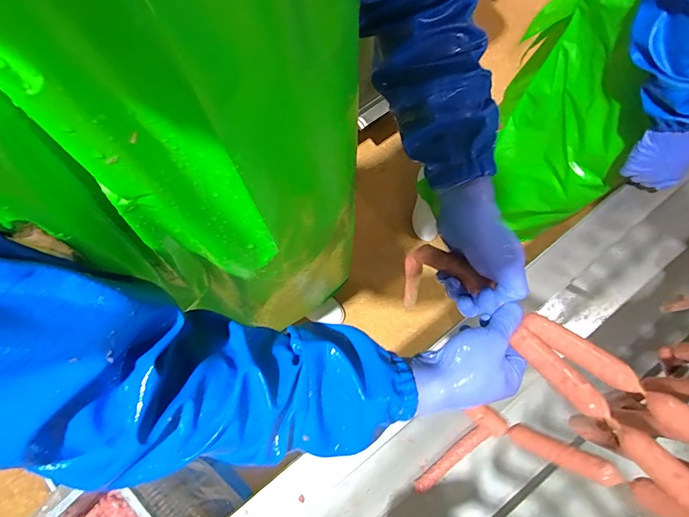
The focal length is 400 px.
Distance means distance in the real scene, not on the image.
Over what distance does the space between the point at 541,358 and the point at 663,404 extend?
0.089 metres

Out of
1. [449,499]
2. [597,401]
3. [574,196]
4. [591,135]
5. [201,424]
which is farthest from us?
[574,196]

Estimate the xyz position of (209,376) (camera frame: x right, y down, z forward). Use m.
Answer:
(-0.088, 0.078, 0.261)

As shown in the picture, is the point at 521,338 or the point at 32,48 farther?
the point at 521,338

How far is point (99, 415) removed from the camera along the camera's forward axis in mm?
230

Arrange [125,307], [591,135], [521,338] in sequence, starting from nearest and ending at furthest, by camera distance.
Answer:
[125,307] → [521,338] → [591,135]

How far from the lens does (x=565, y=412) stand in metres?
0.707

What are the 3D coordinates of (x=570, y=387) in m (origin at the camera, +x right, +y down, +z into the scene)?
(0.193, 0.110, 0.339)

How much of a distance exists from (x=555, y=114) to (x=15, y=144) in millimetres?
973

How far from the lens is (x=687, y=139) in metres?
0.614

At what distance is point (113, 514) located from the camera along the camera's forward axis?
89.5 centimetres

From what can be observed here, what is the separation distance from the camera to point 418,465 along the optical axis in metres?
0.706

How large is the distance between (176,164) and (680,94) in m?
0.676

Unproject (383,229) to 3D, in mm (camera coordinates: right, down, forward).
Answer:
(145, -109, 1472)

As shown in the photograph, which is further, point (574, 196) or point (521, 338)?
point (574, 196)

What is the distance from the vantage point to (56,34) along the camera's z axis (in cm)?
13.9

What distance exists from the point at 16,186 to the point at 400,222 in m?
1.340

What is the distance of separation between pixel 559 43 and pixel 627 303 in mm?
542

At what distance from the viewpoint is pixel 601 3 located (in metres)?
0.703

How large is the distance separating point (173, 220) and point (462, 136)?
0.842 feet

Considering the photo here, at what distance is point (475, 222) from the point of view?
0.373 meters

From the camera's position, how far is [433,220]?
131.5cm

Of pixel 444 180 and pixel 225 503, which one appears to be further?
pixel 225 503
